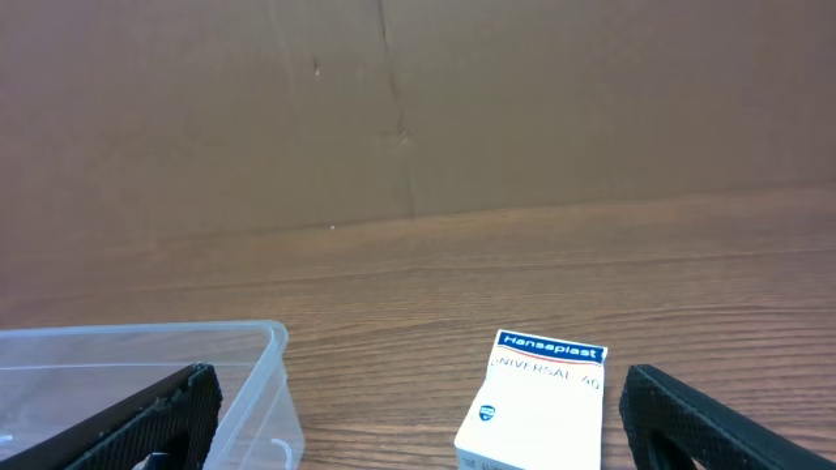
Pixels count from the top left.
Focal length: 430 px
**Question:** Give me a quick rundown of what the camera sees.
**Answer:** A wood-grain surface with a white Hansaplast box standing toward the right and a clear plastic container at the lower left. Two dark gripper fingers come in from the bottom corners. A plain brownish panel fills the background.

**Question:** Does the white Hansaplast box at x=538, y=401 appear on the left or right relative to the tool tip?
**Answer:** Right.

**Question:** In the wrist cam view, is the white Hansaplast box at x=538, y=401 up or down from where the gripper points, and by how much?
**Answer:** Down 13.1 centimetres.

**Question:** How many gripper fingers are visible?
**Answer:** Two gripper fingers are visible.

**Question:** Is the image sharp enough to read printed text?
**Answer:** Yes, the larger print is readable, though the image is a bit soft.

